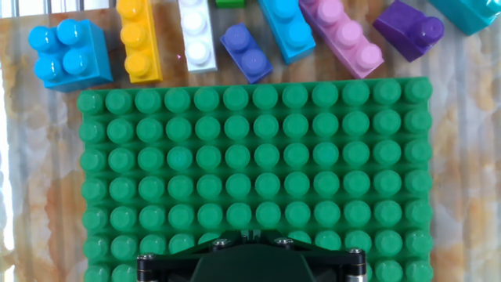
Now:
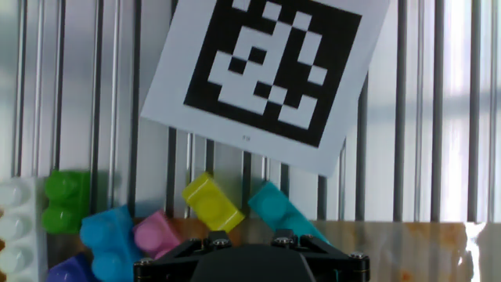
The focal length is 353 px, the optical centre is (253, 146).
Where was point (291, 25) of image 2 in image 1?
out of view
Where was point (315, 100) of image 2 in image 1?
out of view
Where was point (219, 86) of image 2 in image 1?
out of view
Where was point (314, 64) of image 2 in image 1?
out of view
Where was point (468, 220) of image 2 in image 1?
out of view
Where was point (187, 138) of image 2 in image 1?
out of view
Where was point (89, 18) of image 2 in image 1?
out of view
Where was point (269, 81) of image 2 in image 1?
out of view
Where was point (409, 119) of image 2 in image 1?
out of view
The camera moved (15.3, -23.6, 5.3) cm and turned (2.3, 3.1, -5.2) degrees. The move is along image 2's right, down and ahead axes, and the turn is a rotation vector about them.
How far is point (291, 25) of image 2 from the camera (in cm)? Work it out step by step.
Match in image 1: out of view, so can't triangulate
Depth ≈ 37.7 cm
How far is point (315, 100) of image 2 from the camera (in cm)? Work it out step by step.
Match in image 1: out of view, so can't triangulate
Depth ≈ 37.6 cm
